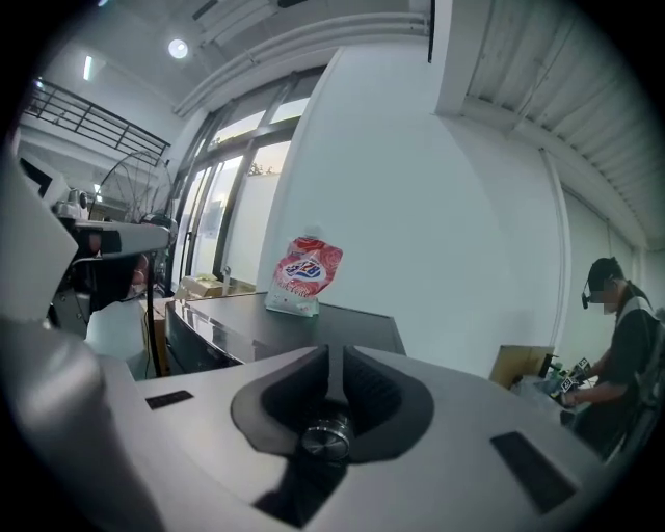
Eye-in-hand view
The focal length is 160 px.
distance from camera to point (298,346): 0.285 m
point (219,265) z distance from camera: 1.756 m
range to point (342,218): 1.005 m
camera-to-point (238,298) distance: 0.516 m
